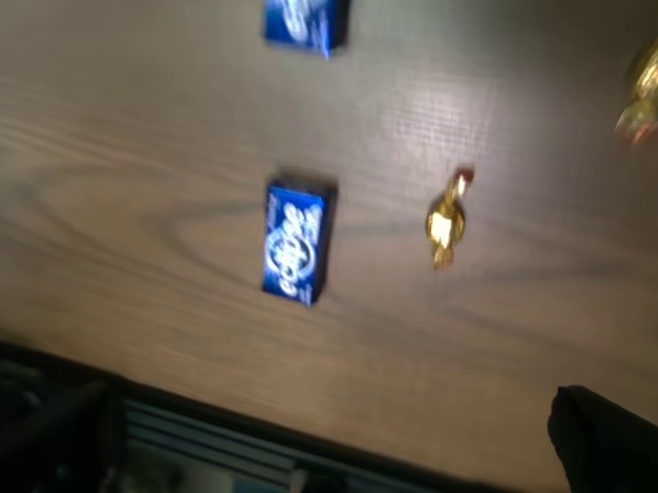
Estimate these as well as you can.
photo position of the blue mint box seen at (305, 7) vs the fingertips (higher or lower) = higher
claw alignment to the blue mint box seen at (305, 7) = 2 centimetres to the left, 7 centimetres up
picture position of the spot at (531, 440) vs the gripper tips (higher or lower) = lower
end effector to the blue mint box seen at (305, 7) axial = 17 centimetres
